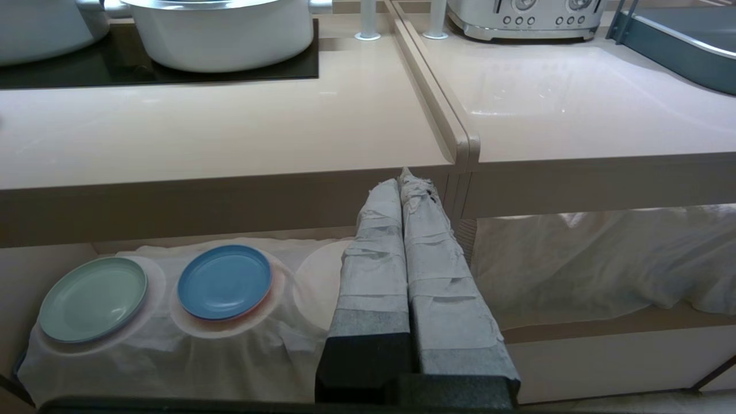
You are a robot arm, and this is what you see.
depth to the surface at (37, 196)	41.9 cm.
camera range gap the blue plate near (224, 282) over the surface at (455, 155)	37.3 cm.
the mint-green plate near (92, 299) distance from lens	78.0 cm.
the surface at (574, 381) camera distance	96.7 cm.
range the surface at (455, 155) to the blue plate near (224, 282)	61.0 cm.
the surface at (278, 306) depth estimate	78.2 cm.
